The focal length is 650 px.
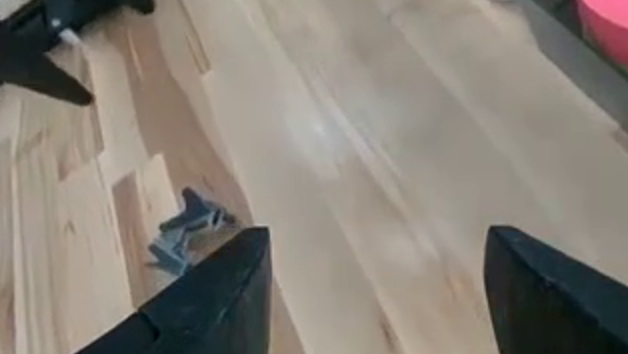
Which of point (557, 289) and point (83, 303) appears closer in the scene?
point (557, 289)

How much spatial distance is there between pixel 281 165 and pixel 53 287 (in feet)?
0.573

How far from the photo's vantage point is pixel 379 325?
0.309m

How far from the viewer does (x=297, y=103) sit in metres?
0.416

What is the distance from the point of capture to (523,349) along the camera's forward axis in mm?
91

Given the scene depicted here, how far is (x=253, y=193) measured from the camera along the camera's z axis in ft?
1.286

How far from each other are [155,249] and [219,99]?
12.3 cm

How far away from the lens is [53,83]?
287 millimetres

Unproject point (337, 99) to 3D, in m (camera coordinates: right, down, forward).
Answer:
(0.014, -0.049, 0.401)

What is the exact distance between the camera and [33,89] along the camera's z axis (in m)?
0.287

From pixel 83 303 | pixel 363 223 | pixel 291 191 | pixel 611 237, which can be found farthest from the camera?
pixel 83 303

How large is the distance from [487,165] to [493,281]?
0.232 m

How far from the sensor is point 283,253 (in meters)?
0.358

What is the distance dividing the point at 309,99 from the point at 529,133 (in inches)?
5.72

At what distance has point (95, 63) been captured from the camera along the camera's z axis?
1.835 feet

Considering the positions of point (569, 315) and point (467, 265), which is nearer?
point (569, 315)

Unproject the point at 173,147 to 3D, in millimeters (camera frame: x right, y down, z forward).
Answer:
(-97, -21, 450)

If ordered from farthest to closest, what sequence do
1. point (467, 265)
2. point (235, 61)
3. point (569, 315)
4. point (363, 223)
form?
point (235, 61)
point (363, 223)
point (467, 265)
point (569, 315)

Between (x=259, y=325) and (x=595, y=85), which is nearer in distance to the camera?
(x=259, y=325)

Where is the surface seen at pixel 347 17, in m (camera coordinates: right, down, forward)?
(0.023, -0.110, 0.438)

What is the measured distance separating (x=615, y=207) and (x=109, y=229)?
1.019 feet

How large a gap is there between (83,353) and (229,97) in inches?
15.44

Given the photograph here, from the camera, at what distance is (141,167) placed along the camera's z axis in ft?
1.495
